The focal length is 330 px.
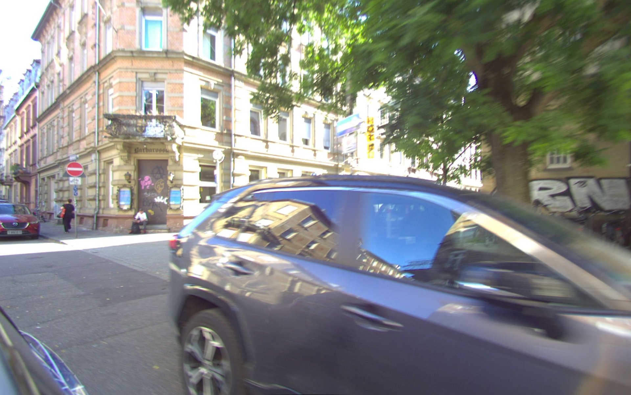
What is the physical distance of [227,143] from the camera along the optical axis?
17.6 meters

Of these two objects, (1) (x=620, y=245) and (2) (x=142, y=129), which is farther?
(2) (x=142, y=129)

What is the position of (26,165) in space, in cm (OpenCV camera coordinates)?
(-2816, -295, 3253)

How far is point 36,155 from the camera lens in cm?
2823

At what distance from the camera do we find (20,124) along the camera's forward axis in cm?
3479

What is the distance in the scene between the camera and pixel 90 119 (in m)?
17.7

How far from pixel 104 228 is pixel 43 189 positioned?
17.1 m

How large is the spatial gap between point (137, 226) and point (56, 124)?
15484 mm

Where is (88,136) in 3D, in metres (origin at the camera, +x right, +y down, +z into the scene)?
(-12.28, -3.21, 18.13)

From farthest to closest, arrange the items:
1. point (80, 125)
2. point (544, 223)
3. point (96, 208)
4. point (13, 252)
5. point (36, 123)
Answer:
point (36, 123) → point (80, 125) → point (96, 208) → point (13, 252) → point (544, 223)

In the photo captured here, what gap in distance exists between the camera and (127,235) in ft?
44.9

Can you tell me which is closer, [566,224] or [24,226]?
[566,224]

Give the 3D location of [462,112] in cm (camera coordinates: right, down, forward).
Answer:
(205, -110, 443)

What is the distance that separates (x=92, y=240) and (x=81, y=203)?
29.1ft

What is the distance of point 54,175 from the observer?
999 inches

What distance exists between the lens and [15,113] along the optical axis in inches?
1396

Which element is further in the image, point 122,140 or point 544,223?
point 122,140

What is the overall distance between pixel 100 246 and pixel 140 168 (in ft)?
20.7

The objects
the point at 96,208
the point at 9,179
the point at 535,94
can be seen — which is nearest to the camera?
the point at 535,94

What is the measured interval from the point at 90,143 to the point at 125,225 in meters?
5.59

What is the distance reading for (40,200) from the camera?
27.7 metres

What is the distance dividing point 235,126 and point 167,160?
160 inches

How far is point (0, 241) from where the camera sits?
42.2 ft
